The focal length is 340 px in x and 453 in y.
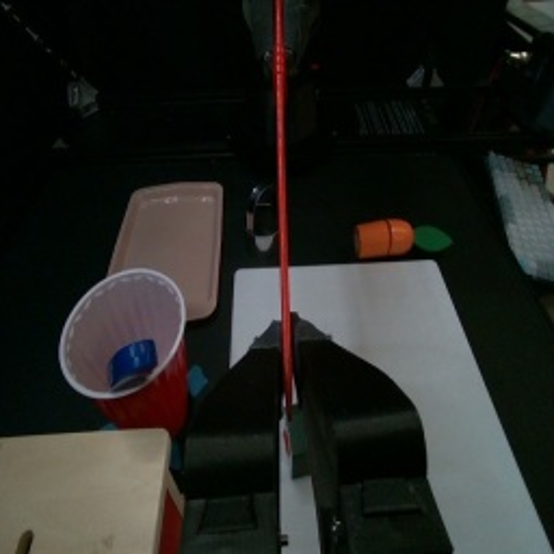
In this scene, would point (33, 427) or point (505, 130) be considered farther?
point (505, 130)

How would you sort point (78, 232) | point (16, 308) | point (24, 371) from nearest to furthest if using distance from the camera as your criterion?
1. point (24, 371)
2. point (16, 308)
3. point (78, 232)

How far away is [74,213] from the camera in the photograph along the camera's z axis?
0.510m

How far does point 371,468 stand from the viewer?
2.57 inches

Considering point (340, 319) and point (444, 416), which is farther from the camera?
point (340, 319)

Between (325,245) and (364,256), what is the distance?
0.054m

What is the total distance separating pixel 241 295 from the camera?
41.9 centimetres

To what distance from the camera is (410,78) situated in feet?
2.385

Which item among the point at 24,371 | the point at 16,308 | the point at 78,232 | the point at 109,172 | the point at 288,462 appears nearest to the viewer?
the point at 288,462

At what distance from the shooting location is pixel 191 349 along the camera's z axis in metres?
0.380

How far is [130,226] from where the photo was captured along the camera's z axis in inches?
19.14

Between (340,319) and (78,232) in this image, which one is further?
(78,232)

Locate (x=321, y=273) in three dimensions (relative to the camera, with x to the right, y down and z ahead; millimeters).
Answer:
(57, -9, 436)

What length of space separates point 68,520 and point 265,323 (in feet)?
0.781

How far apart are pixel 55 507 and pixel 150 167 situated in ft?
1.496

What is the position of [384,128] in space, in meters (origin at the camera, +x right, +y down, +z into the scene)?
(0.201, -0.217, 0.624)

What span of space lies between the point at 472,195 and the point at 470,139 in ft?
0.401

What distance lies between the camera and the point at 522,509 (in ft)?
0.945

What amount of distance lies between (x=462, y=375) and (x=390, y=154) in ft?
1.090

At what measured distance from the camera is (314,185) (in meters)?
0.539

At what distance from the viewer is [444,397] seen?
344 millimetres

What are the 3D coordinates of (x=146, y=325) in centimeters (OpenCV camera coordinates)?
(-12.9, 3.1, 32.7)
